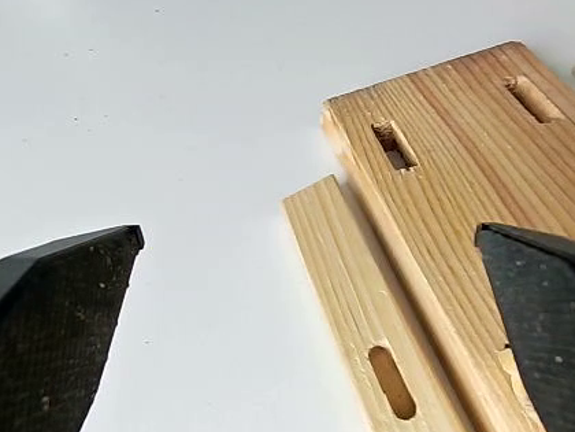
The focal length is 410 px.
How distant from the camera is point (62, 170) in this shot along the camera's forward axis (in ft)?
0.804

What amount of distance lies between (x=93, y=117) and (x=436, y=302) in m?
0.230

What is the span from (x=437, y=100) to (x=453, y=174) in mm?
45

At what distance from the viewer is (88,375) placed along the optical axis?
0.079 m

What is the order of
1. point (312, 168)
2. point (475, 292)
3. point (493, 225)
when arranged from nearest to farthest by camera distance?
1. point (493, 225)
2. point (475, 292)
3. point (312, 168)

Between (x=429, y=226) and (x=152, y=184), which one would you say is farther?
(x=152, y=184)

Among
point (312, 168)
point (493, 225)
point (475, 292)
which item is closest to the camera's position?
point (493, 225)

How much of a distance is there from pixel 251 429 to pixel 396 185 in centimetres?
11.4

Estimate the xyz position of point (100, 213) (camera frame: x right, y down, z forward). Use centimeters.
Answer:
(-10.1, -0.2, 22.6)

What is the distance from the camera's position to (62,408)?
71 mm

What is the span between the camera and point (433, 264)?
16.0cm

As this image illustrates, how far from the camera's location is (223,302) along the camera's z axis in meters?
0.188

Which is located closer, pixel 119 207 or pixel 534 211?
pixel 534 211

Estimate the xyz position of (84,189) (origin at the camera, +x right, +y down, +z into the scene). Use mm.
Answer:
(-114, -15, 236)

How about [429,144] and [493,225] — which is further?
[429,144]

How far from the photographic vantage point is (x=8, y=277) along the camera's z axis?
0.216ft

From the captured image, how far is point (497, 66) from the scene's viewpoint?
210 millimetres

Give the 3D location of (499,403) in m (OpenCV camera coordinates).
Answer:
(0.067, 0.059, 0.132)

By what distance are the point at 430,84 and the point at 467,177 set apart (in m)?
0.059

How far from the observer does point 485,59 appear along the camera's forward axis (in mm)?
214

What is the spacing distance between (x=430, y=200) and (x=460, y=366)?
0.066 metres

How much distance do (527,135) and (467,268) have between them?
75 millimetres

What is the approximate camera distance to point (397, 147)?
20.1cm
